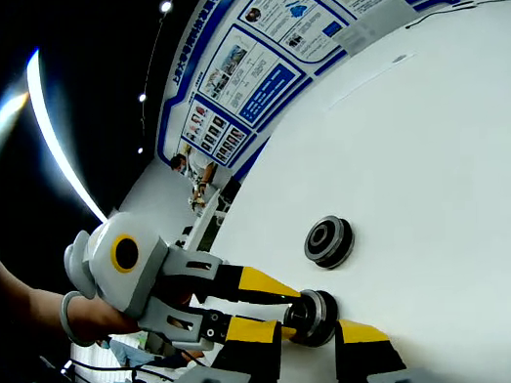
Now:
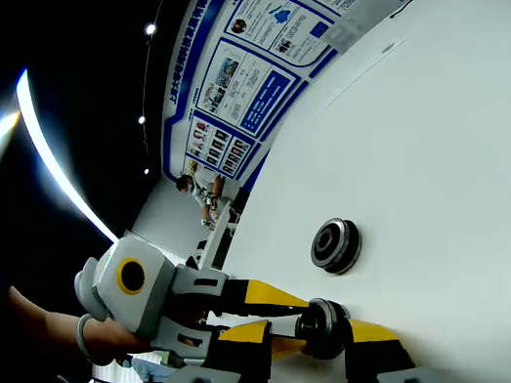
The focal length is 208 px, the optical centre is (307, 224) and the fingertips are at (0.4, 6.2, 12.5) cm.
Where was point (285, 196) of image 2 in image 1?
[280, 190]
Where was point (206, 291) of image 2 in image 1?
[199, 274]
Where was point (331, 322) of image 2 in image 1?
[321, 313]
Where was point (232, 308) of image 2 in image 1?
[224, 293]
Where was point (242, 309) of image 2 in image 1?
[235, 294]
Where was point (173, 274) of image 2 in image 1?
[165, 254]
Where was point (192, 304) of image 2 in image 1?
[183, 286]
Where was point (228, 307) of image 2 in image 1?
[220, 291]
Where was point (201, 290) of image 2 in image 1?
[194, 273]
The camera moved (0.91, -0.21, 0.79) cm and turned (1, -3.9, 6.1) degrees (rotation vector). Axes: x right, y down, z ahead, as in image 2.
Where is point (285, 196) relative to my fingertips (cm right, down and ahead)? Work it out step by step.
Same point in image 1: (280, 190)
Lens distortion: small
Corrected for the turn = (280, 190) rotated by (-1, 3.9, -6.1) degrees = (291, 196)
Disparity in x = 291 - 285 = 6 px, too small to triangulate
Estimated depth ~ 36.5 cm
Right of the camera = (x - centre x) * depth / focal length = (285 - 307) * 36.5 / 208 = -3.9 cm
Down from the camera = (y - centre y) * depth / focal length = (196 - 224) * 36.5 / 208 = -4.9 cm
From the fingertips = (right, down, depth) - fingertips = (-3.9, -4.9, 36.5) - (0.4, 6.2, 12.5) = (-4.3, -11.1, 24.0) cm
Between the fingers? no
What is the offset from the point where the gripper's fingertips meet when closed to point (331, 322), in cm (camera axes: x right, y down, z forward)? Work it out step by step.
Same point in image 1: (321, 313)
Lens distortion: too large to triangulate
Estimated depth ~ 11.6 cm
Right of the camera ~ 1.5 cm
Down from the camera ~ 5.9 cm
From the fingertips = (right, down, depth) - fingertips = (1.5, 5.9, 11.6) - (0.4, 6.2, 12.5) = (1.1, -0.3, -0.9) cm
Between the fingers? yes
